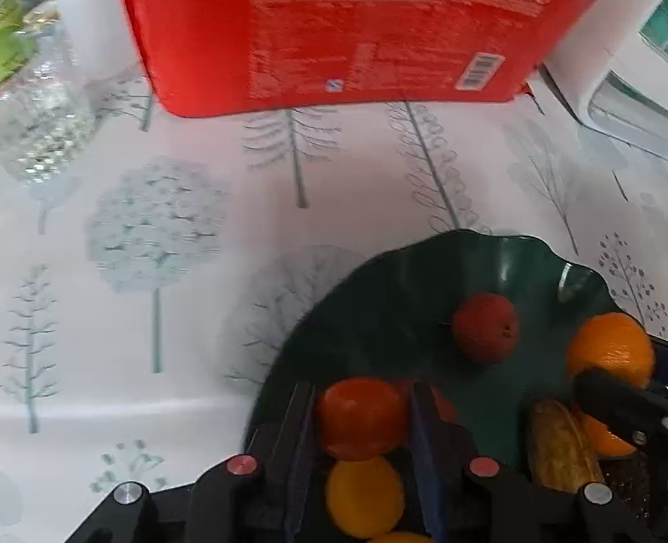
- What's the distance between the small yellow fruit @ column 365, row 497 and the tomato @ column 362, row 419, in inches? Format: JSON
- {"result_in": 1.9}
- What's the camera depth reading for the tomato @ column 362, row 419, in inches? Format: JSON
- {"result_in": 4.0}
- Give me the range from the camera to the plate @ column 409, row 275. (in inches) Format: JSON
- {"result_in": 6.8}
